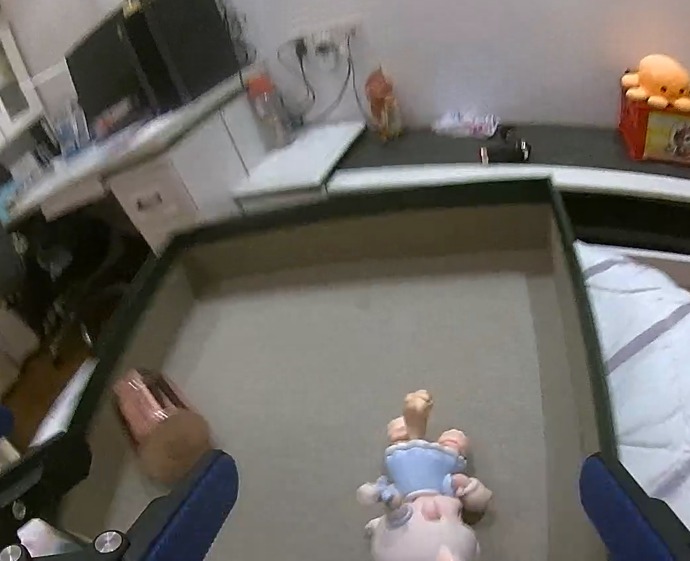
Operator: Find the distance between the blue dress at column 423, row 468 and the tray floor at column 347, row 349. Reply in plain English.
Robot: Straight-line distance, the blue dress at column 423, row 468 to the tray floor at column 347, row 349: 10.6 cm.
Operator: Distance of the tray floor at column 347, row 349 from camera < 49 cm?
Robot: yes
Operator: Can you see whether the blue dress at column 423, row 468 or the spot at column 328, row 63 is farther from the camera? Answer in a sentence.
Robot: Of the blue dress at column 423, row 468 and the spot at column 328, row 63, the one sitting further away is the spot at column 328, row 63.
Operator: Checking: how far is the spot at column 334, row 410 from my camera right now? Answer in a sentence.
Robot: The camera is separated from the spot at column 334, row 410 by 21.0 cm.
